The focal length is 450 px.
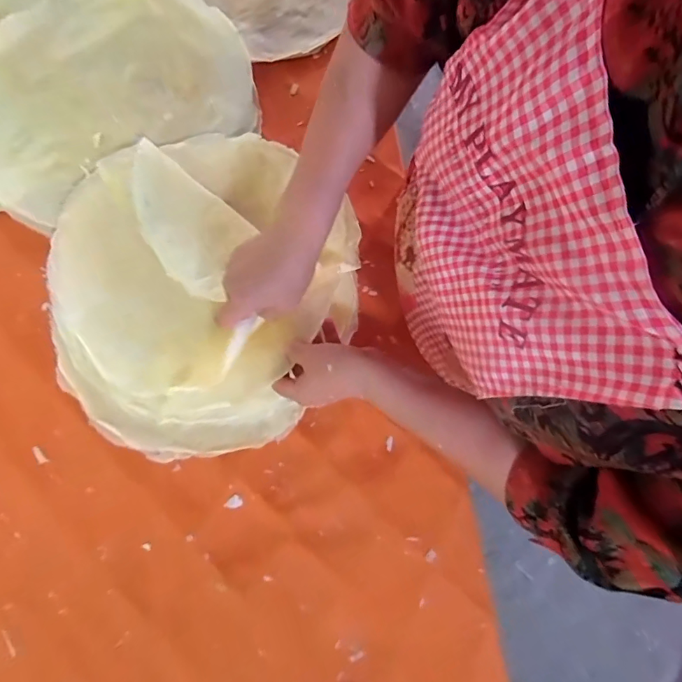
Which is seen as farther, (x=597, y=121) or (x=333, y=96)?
(x=333, y=96)

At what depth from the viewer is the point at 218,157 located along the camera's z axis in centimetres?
58.7

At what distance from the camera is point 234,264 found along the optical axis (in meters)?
0.428

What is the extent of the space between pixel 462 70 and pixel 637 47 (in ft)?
0.392

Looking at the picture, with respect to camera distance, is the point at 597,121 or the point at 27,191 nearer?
the point at 597,121

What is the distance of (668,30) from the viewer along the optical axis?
0.484ft

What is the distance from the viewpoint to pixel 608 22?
164mm

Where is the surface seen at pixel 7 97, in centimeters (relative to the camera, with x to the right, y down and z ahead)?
(-45.8, -33.8, 63.2)

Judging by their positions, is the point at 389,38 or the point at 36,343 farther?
the point at 36,343

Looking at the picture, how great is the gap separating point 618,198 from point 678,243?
3.1cm

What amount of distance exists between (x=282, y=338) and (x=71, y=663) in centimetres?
40.9

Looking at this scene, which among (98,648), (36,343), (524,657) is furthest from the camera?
(524,657)

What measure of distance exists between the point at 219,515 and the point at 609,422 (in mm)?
445

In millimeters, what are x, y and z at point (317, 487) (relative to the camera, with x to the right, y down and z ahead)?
(-25, 169, 534)

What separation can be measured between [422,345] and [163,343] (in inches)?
12.14

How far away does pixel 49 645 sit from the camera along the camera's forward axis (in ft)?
1.710

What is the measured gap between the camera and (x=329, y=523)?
525 millimetres

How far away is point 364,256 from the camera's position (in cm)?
58.0

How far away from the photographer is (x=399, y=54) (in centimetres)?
35.3

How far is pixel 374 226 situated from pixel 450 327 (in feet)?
0.918

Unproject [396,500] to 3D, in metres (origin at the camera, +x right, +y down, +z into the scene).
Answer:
(0.066, 0.183, 0.525)

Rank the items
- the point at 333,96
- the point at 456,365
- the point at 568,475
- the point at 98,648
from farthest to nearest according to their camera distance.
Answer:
the point at 98,648 → the point at 456,365 → the point at 333,96 → the point at 568,475

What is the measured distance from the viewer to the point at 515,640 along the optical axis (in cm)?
123.0
